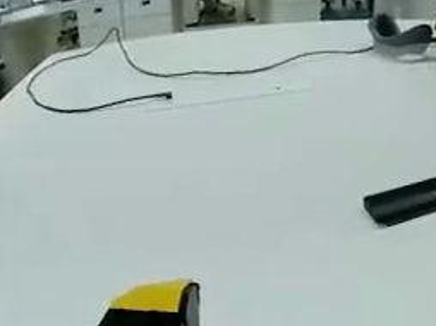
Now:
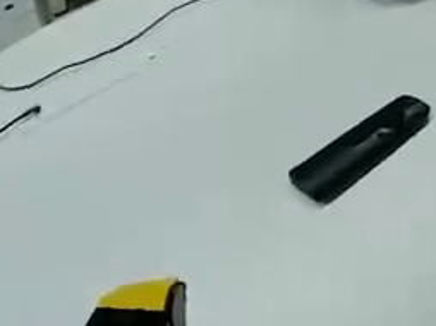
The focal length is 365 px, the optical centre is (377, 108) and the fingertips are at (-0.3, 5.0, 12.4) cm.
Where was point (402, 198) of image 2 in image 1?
out of view
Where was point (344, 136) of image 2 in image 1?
[415, 185]
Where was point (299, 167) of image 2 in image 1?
[373, 196]
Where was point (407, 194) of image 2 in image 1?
out of view
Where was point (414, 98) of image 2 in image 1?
out of view
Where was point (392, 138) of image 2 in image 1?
out of view
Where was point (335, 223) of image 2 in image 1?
[389, 249]
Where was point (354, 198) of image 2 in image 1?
[410, 233]
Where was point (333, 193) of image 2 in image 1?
[396, 220]
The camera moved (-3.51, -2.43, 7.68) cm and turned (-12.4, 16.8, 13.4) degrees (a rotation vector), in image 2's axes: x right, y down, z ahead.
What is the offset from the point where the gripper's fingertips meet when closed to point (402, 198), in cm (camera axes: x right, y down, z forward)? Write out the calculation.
Match in image 1: out of view, so can't triangulate
Depth: about 27.4 cm
Right of the camera = (x - centre x) * depth / focal length = (402 - 377) * 27.4 / 365 = 1.9 cm
Down from the camera = (y - centre y) * depth / focal length = (198 - 108) * 27.4 / 365 = 6.8 cm
Offset = (right, down, depth) - fingertips = (1.9, 6.8, 27.4) - (-0.3, 5.0, 12.4) = (2.2, 1.8, 15.0) cm
Between the fingers? no
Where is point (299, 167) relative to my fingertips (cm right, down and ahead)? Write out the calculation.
Match in image 1: (373, 196)
Lens distortion: small
Without the rotation = (373, 196) rotated by (12.4, -16.8, -13.4) degrees = (277, 129)
Disparity in y = 129 - 167 = -38 px
Pixels from centre = 129 - 108 = 21 px
Depth = (focal length * move down - pixels from centre * move ahead) / disparity = (365 * (-2.43) - 21 * 7.68) / (-38) = (-886.95 - 161.28) / (-38) = -1048.23 / (-38) = 27.6 cm
Right of the camera: about -6.0 cm
Down from the camera: about 4.6 cm
Offset = (right, down, depth) - fingertips = (-6.0, 4.6, 27.6) - (-0.3, 5.0, 12.4) = (-5.7, -0.4, 15.2) cm
Between the fingers? no
